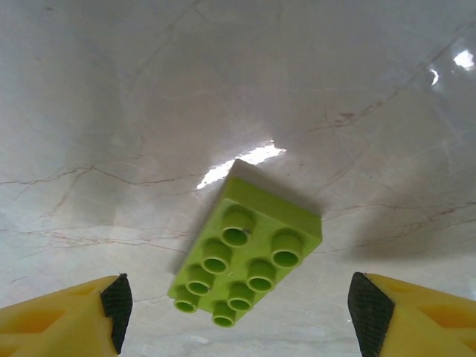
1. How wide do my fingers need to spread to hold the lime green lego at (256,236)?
The lime green lego at (256,236) has a width of 3.1 centimeters.
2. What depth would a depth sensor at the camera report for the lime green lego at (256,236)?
The lime green lego at (256,236) has a depth from the camera of 8.8 centimeters.
